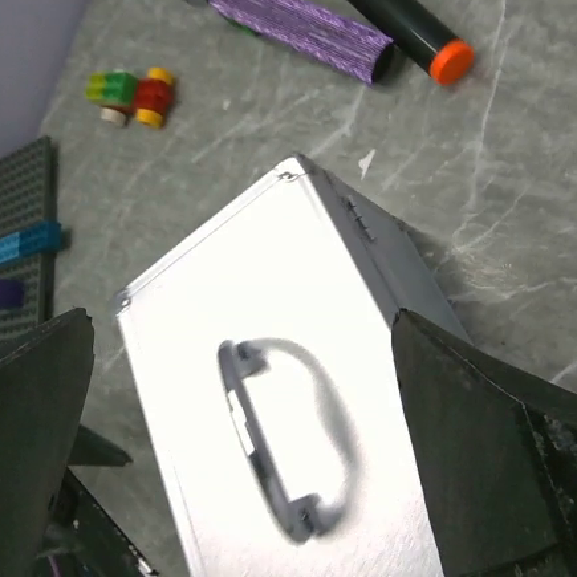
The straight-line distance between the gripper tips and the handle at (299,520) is 0.12 m.
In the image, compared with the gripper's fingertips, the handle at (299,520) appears lower.
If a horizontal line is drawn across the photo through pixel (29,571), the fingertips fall above it.
